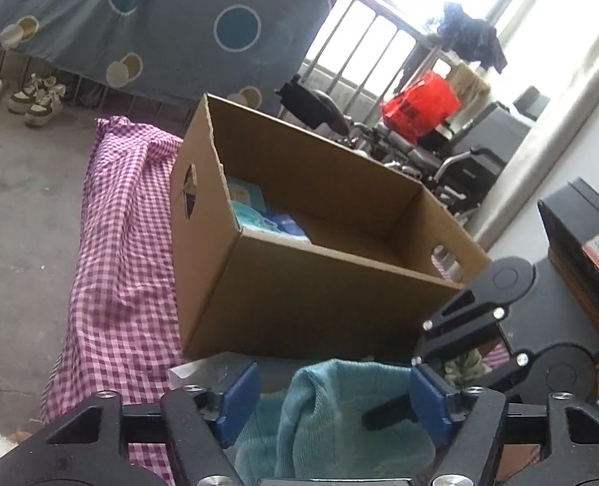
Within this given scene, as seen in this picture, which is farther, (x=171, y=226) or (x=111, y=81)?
(x=111, y=81)

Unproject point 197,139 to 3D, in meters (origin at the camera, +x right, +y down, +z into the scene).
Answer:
(-0.098, -0.099, 0.366)

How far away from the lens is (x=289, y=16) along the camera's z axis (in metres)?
1.543

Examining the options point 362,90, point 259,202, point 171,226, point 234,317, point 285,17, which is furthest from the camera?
point 362,90

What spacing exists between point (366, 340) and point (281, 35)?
1624 millimetres

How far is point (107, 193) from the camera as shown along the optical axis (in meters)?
0.352

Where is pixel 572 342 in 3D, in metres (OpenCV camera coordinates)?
(0.144, 0.051, 0.171)

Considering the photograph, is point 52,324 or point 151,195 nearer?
point 151,195

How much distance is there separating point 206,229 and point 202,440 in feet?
0.689

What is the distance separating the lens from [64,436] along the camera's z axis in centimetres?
7.2

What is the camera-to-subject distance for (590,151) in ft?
3.103

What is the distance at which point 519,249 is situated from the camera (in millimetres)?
1121

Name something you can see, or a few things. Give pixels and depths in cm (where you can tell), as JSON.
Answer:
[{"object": "bright barred window", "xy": [388, 34]}, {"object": "pale curtain", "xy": [595, 66], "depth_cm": 91.9}, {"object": "bare concrete floor", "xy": [5, 257], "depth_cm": 75.3}]

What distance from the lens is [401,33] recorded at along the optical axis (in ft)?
5.722

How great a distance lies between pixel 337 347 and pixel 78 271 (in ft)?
0.715

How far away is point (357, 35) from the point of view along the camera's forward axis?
1.721 metres

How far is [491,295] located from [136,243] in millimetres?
292

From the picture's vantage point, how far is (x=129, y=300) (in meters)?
0.278
